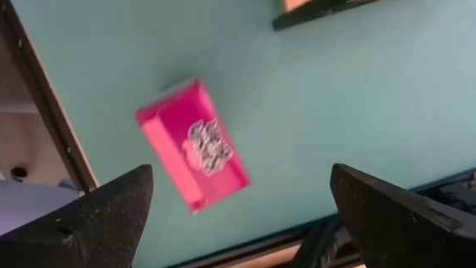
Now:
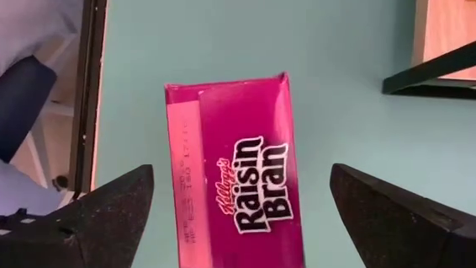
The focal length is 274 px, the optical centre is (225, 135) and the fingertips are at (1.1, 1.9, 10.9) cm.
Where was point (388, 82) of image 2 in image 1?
[276, 22]
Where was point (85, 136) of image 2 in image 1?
[69, 149]
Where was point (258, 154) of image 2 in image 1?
[203, 130]
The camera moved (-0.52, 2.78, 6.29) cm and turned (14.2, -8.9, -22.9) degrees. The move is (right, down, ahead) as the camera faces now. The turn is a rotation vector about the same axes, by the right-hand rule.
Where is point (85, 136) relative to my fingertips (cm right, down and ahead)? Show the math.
Same point in image 1: (69, 149)
Lens distortion: small
Without the rotation = (69, 149) rotated by (-14.2, 8.9, 22.9) degrees = (112, 162)
Shift in x = 112 - 85 = 27 px
Pixels from centre = 112 - 225 = -113 px
Depth = (focal length · move right - pixels from centre · move ahead) / shift = (274 · (-0.52) - (-113) · 6.29) / 27 = (-142.48 - (-710.77)) / 27 = 568.29 / 27 = 21.0 cm
Right of the camera = (x - centre x) · depth / focal length = (85 - 225) · 21.0 / 274 = -10.7 cm
Down from the camera = (y - centre y) · depth / focal length = (136 - 135) · 21.0 / 274 = 0.1 cm
Offset = (right, down, depth) - fingertips = (-10.7, 0.1, 21.0) - (1.1, 1.9, 10.9) = (-11.8, -1.8, 10.1) cm
Is that point where the fingertips would close? no
